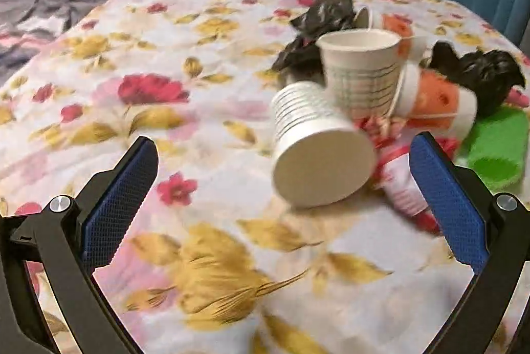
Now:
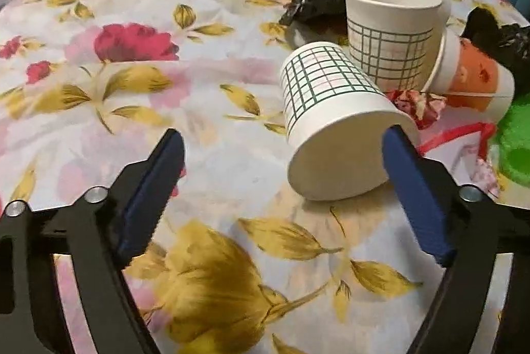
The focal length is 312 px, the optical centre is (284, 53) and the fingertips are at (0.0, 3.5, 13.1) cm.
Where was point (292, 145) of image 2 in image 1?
[273, 161]
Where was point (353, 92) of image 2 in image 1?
[318, 118]
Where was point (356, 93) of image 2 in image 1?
[320, 119]
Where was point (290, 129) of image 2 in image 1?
[274, 150]
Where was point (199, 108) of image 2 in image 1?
[206, 140]
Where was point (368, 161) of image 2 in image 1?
[338, 173]
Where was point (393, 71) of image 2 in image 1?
[361, 102]
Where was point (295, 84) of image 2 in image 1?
[278, 115]
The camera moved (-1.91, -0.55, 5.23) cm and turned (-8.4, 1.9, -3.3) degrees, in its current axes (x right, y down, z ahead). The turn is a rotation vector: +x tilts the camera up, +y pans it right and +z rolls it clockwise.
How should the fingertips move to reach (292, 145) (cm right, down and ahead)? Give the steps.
Match in image 1: (273, 161)
Lens distortion: too large to triangulate
Depth ~ 14.1 cm
Right of the camera = (x - centre x) * depth / focal length = (292 - 284) * 14.1 / 312 = 0.4 cm
Down from the camera = (y - centre y) * depth / focal length = (145 - 53) * 14.1 / 312 = 4.2 cm
Offset = (right, down, depth) - fingertips = (0.4, 4.2, 14.1) - (0.0, 3.5, 13.1) = (0.4, 0.7, 1.0) cm
Would the fingertips close on that exact spot? maybe
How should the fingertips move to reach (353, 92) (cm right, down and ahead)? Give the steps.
Match in image 1: (318, 118)
Lens distortion: small
Without the rotation = (318, 118) rotated by (8.4, -1.9, 3.3) degrees = (305, 73)
Disparity in x = 305 - 353 = -48 px
Pixels from centre = 305 - 284 = 21 px
Depth = (focal length * move right - pixels from centre * move ahead) / disparity = (312 * (-1.91) - 21 * 5.23) / (-48) = (-595.92 - 109.83) / (-48) = -705.75 / (-48) = 14.7 cm
Right of the camera = (x - centre x) * depth / focal length = (353 - 284) * 14.7 / 312 = 3.3 cm
Down from the camera = (y - centre y) * depth / focal length = (92 - 53) * 14.7 / 312 = 1.8 cm
Offset = (right, down, depth) - fingertips = (3.3, 1.8, 14.7) - (0.0, 3.5, 13.1) = (3.3, -1.7, 1.6) cm
Would the fingertips close on that exact spot? no
